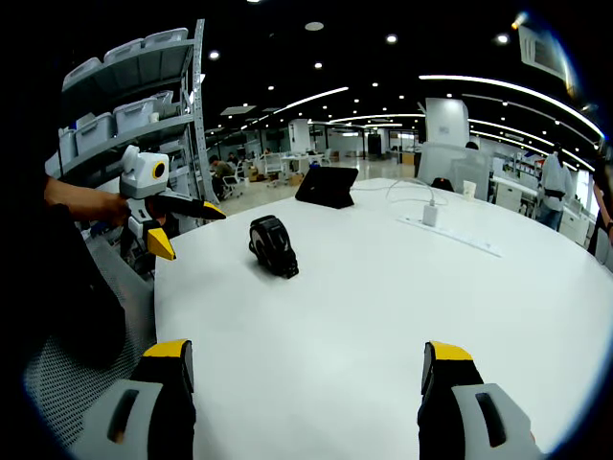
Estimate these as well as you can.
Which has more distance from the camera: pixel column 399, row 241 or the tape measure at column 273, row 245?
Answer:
Pixel column 399, row 241 lies farther out.
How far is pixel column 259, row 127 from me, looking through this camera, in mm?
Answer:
That's 4993 millimeters.
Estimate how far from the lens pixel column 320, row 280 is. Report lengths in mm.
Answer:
308 millimeters or so.
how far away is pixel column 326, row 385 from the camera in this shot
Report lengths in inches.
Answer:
Depth: 6.2 inches.
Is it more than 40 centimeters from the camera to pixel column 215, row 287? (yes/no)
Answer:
no
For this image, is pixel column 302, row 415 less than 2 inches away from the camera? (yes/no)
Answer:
no
